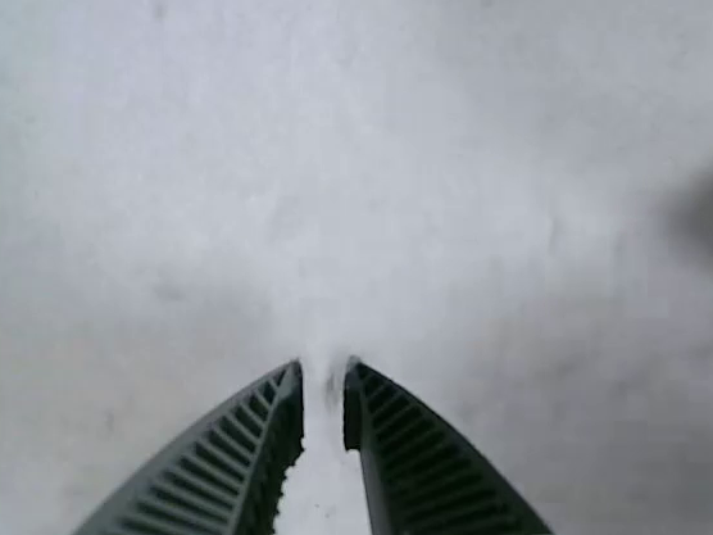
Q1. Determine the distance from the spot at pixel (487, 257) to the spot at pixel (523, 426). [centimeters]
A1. 4.7 centimeters

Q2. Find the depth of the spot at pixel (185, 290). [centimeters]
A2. 16.4 centimeters

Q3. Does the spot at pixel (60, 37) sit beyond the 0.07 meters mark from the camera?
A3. Yep

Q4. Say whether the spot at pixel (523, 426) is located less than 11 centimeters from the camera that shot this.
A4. Nope

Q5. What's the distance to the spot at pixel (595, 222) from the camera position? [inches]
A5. 6.6 inches

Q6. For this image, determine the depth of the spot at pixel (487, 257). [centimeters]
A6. 16.6 centimeters

